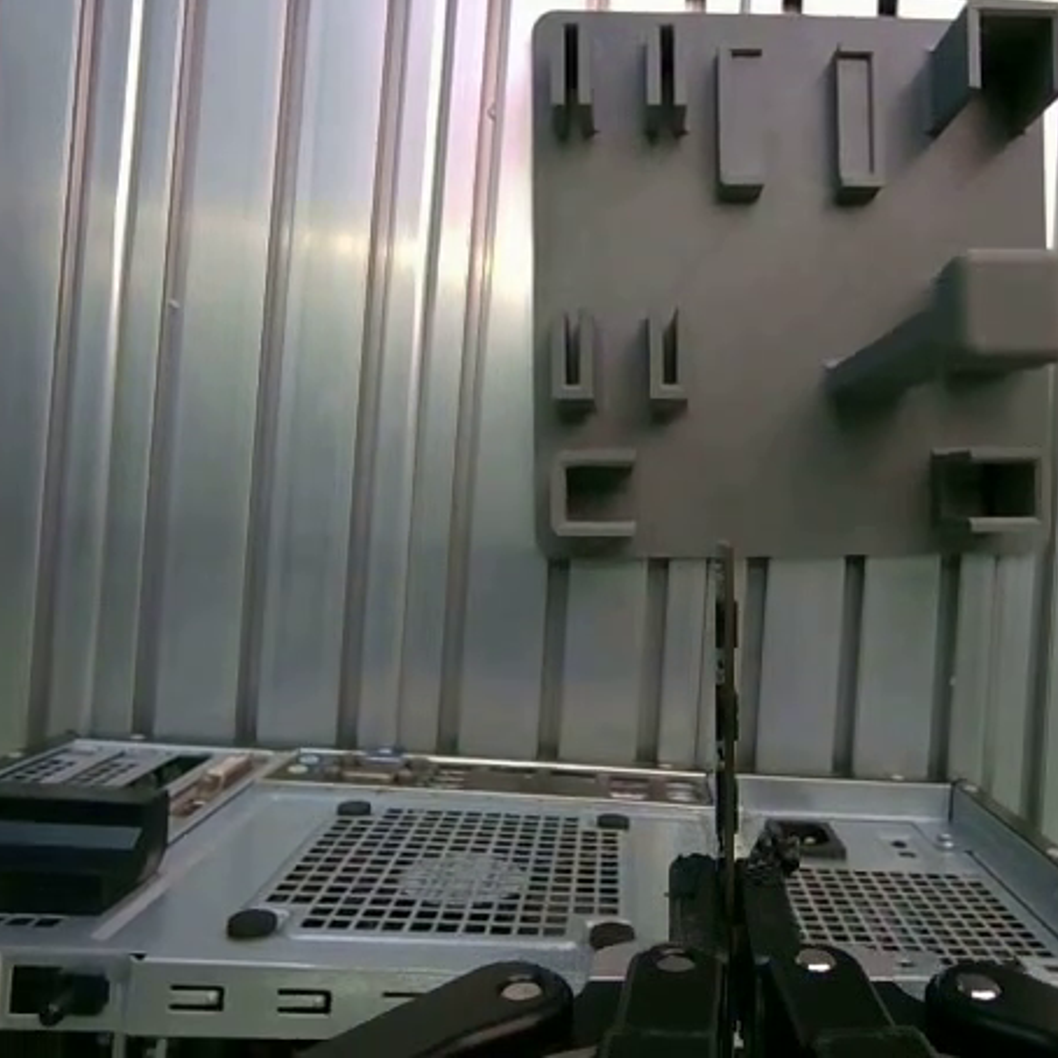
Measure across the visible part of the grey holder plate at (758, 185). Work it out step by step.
True size ≈ 21.4 cm
Edges: (799, 17), (805, 555)
Apparent size = √((805 - 799)² + (555 - 17)²) = 538 px
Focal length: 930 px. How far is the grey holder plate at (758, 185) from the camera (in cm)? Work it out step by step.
Distance = focal length · true size / apparent size = 930 · 21.4 / 538 = 37.0 cm
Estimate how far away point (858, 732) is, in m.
0.37
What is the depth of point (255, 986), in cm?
19.3
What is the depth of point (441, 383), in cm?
36.4
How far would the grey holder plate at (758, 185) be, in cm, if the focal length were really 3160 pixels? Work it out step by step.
Distance = focal length · true size / apparent size = 3160 · 21.4 / 538 = 125.7 cm
